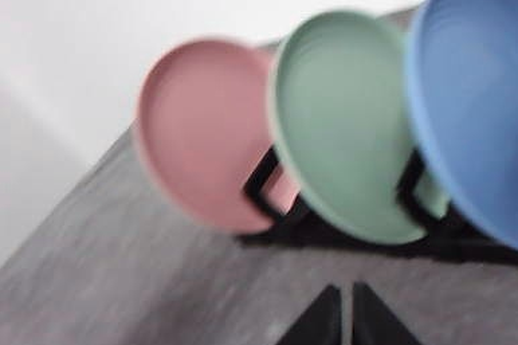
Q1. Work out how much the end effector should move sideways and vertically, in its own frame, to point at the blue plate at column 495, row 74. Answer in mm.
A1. right 109mm, then down 29mm

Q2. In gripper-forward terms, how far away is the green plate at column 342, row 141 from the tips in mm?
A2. 347mm

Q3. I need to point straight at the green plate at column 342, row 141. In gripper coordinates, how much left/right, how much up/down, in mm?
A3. left 1mm, then down 88mm

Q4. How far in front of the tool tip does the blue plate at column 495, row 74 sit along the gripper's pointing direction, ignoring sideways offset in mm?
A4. 324mm

